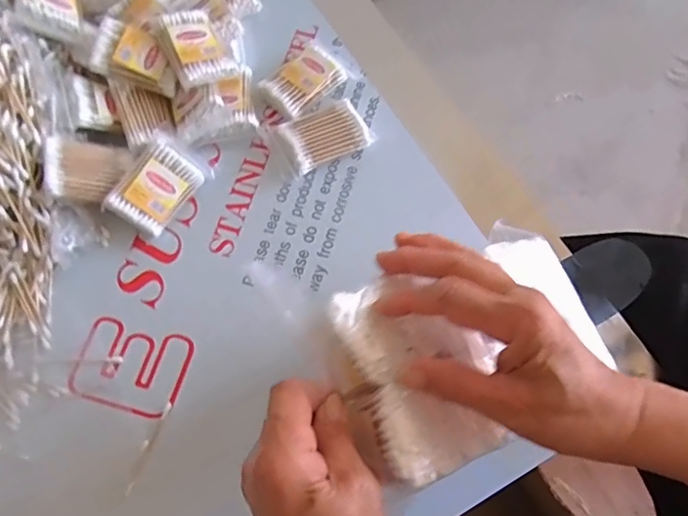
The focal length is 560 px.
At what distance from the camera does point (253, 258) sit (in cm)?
50.1

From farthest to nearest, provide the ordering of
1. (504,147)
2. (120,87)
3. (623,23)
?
(623,23) > (504,147) > (120,87)

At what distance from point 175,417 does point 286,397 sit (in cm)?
20.2

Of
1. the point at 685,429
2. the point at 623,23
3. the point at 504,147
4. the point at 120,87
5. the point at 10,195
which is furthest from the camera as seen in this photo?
the point at 623,23

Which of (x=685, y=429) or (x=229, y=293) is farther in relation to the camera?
(x=229, y=293)

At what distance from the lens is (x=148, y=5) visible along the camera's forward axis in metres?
0.552

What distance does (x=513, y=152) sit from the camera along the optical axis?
108.1 centimetres

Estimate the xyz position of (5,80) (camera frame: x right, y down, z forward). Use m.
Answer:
(-0.288, -0.151, 0.474)

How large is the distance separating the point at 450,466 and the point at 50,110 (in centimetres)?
44.0

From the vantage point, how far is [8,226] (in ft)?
1.558

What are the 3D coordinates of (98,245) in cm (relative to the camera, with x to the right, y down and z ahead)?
(-22.0, -1.1, 50.0)

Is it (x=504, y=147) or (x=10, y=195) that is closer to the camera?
(x=10, y=195)

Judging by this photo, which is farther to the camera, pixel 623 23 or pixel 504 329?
pixel 623 23

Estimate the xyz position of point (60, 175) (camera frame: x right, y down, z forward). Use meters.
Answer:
(-0.239, -0.070, 0.470)

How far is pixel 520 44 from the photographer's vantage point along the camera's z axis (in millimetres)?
1247

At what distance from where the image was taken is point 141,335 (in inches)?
18.69

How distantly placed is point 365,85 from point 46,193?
0.315 metres

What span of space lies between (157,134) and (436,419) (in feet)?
1.176

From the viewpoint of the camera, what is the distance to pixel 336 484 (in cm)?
26.4

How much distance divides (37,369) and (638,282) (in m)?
0.506

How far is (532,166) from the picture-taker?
3.517 ft

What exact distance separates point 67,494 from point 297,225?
281mm

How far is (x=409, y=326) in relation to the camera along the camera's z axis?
1.062 ft
